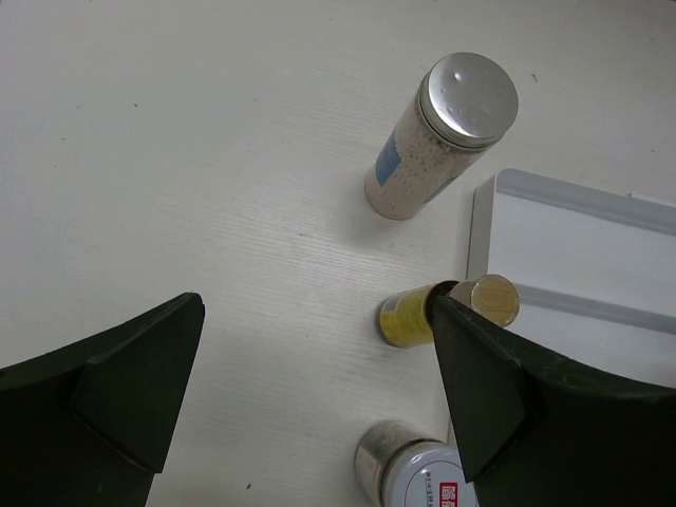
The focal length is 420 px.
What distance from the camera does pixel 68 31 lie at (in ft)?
1.188

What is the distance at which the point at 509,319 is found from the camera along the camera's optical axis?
0.679 ft

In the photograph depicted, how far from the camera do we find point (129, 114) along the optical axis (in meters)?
0.354

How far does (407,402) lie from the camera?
0.340 m

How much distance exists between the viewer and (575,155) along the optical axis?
422 mm

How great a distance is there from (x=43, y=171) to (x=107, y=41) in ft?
0.431

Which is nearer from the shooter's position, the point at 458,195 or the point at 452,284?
the point at 452,284

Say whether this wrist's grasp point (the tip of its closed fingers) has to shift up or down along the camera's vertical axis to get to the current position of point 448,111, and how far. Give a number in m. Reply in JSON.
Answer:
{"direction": "up", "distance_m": 0.099}

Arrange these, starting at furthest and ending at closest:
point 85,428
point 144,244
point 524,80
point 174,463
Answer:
1. point 524,80
2. point 144,244
3. point 174,463
4. point 85,428

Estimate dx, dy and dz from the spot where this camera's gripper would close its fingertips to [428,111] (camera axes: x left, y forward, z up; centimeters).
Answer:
(-6.2, 8.7, 10.0)

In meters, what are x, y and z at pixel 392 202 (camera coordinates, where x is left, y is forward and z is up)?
(-0.051, 0.341, 0.045)

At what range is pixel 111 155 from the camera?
1.129 feet

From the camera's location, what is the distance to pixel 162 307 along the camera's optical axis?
5.00 inches

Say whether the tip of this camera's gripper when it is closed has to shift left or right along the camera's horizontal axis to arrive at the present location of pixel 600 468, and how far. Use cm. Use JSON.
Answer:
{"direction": "right", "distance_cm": 4.4}

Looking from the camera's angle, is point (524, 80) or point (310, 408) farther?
point (524, 80)

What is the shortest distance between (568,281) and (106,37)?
1.564 ft

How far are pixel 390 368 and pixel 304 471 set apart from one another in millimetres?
104

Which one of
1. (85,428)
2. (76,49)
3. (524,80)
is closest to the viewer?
(85,428)

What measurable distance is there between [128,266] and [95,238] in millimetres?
35

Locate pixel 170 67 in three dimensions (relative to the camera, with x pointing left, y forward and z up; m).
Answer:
(0.143, 0.370, 0.171)

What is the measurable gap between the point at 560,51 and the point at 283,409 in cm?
46.6

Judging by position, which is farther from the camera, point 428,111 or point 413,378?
point 413,378

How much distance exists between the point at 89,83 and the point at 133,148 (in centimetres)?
7.1

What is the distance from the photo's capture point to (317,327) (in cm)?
34.1

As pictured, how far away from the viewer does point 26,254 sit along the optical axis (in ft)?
1.041

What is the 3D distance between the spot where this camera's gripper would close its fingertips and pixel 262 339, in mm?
195

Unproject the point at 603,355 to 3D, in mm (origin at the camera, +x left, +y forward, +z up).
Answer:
(-248, 372, -89)
